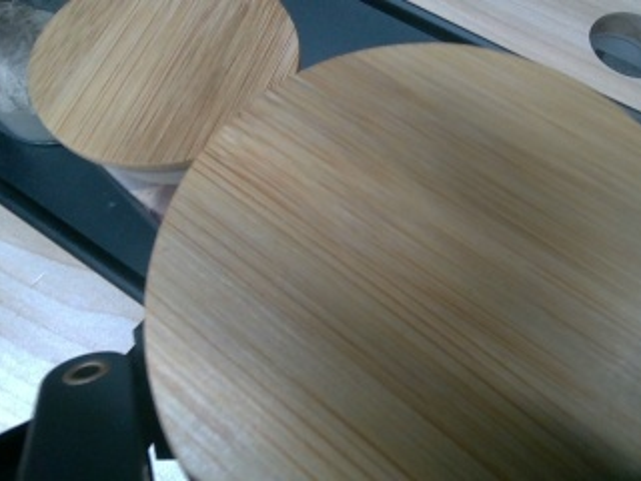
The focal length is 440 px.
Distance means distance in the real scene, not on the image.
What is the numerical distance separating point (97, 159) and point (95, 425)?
0.209 ft

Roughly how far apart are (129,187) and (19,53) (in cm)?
11.8

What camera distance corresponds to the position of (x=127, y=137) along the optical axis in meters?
0.106

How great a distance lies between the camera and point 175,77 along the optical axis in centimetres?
11.2

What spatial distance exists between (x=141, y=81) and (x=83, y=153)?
0.023 meters

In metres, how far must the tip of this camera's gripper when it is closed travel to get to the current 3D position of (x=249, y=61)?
0.064

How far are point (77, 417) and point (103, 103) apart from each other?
76 millimetres

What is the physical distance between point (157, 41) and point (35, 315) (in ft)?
0.450

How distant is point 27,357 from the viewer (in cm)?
18.7

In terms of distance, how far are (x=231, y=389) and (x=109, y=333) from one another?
150 mm

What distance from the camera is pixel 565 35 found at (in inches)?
9.46

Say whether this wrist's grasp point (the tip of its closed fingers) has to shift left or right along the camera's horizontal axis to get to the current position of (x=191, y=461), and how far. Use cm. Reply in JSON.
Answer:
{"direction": "left", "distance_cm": 3.6}

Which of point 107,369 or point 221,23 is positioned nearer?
point 107,369

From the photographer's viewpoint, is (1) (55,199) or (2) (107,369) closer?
(2) (107,369)

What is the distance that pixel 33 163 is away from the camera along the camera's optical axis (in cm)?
20.5

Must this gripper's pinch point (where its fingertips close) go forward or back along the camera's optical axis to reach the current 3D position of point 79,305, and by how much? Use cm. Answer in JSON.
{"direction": "forward", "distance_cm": 8.3}

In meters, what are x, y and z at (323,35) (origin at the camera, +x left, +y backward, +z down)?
(-0.002, -0.231, -0.109)

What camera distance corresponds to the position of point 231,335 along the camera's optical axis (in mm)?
63

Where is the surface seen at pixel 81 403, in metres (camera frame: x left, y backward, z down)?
(0.036, -0.069, 0.025)

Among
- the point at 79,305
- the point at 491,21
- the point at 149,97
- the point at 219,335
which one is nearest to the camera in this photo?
the point at 219,335

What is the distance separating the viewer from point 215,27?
0.388ft

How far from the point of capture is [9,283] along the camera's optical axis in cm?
19.9

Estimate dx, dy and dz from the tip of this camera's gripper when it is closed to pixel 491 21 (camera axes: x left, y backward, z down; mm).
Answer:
(-82, -134, -135)

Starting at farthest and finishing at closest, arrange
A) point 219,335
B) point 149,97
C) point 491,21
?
point 491,21 > point 149,97 > point 219,335

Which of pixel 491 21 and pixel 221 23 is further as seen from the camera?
pixel 491 21

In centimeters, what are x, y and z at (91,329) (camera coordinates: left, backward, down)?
(9.5, -19.0, 3.7)

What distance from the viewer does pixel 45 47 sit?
0.118 metres
